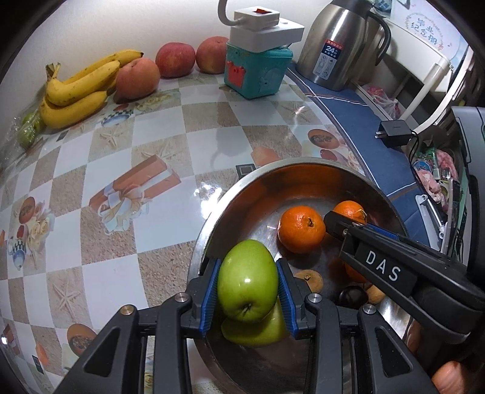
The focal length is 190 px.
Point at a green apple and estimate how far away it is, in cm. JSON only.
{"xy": [248, 272], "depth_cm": 9.0}
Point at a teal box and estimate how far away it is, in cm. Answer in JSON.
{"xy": [253, 74], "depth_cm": 20.1}
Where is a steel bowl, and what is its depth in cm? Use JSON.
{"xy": [250, 211], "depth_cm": 15.4}
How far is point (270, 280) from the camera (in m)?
0.091
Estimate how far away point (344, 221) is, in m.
0.127
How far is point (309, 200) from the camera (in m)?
0.182
